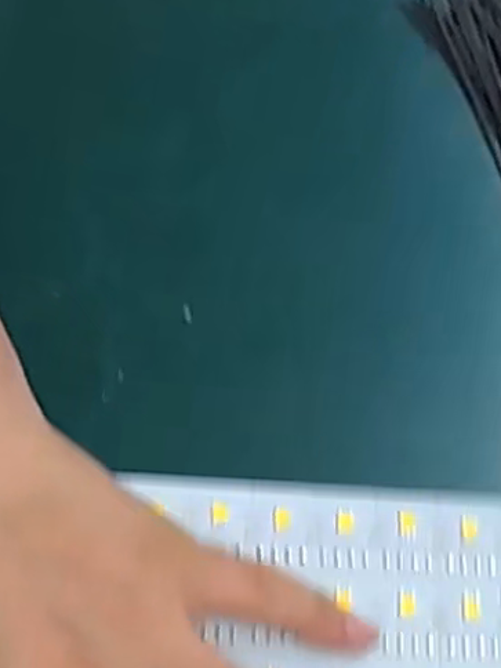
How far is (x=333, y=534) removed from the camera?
258 mm

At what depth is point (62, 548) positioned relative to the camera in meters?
0.22

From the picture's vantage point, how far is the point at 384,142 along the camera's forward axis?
35.4 cm

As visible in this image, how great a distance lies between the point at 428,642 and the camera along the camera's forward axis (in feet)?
0.80

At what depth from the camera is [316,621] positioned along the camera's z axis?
240mm

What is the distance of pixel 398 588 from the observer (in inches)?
9.92

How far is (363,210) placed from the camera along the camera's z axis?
0.35m

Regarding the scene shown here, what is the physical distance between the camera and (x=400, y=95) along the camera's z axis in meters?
0.35

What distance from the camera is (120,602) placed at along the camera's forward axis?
219mm
